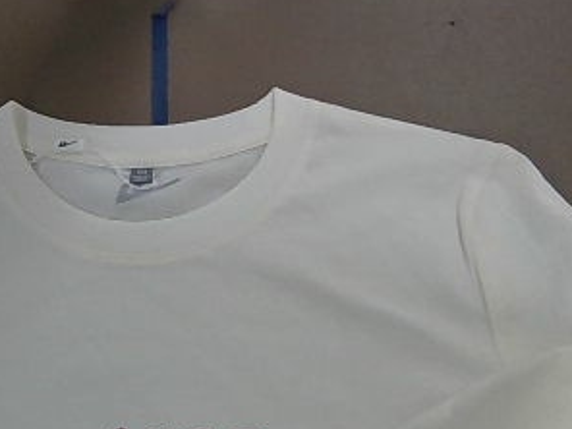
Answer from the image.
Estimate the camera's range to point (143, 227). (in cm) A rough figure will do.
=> Approx. 52 centimetres
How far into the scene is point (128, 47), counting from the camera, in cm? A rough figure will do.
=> Approx. 56 centimetres
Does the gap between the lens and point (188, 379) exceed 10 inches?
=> Yes
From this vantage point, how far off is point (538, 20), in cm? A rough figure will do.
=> Approx. 57 centimetres
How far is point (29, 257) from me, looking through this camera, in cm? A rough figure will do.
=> Approx. 51 centimetres
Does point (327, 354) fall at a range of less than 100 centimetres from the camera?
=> Yes
